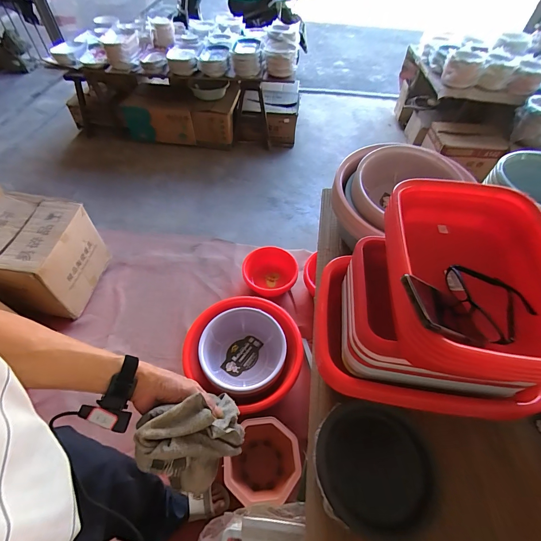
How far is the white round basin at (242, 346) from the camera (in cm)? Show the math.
Endpoints: (197, 351), (286, 351)
Real size ≈ 38.3 cm
Size in the image = 286 - 197 = 89 px
Focal length ≈ 290 px
Depth = focal length · real size / size in the image = 290 · 38.3 / 89 = 124.8 cm
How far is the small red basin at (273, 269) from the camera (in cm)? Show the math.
Endpoints: (241, 271), (298, 271)
Real size ≈ 32.0 cm
Size in the image = 298 - 241 = 57 px
Depth = focal length · real size / size in the image = 290 · 32.0 / 57 = 162.8 cm
